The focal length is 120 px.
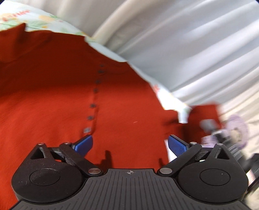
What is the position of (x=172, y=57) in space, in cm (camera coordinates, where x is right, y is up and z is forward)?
(17.9, 20.3, 45.5)

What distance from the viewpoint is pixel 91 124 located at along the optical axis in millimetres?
211

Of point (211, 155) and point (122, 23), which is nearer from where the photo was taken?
point (211, 155)

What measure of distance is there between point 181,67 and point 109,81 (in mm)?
356

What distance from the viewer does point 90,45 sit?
1.034ft

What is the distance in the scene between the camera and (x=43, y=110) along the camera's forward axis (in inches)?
6.25

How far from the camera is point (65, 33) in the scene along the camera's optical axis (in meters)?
0.265

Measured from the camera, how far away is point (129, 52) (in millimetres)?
457

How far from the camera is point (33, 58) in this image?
174 millimetres

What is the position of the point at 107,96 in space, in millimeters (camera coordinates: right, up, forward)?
(-51, 22, 273)

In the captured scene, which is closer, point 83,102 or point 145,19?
point 83,102

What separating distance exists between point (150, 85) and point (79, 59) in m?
0.259

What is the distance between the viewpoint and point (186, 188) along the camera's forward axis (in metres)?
0.043

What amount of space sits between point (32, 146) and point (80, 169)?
0.125 m

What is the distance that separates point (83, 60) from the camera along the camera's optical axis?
27.2cm

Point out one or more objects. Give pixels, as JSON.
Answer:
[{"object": "floral bedsheet", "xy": [37, 21]}]

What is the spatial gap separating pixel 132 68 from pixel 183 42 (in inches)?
9.18

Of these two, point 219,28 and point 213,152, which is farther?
point 219,28
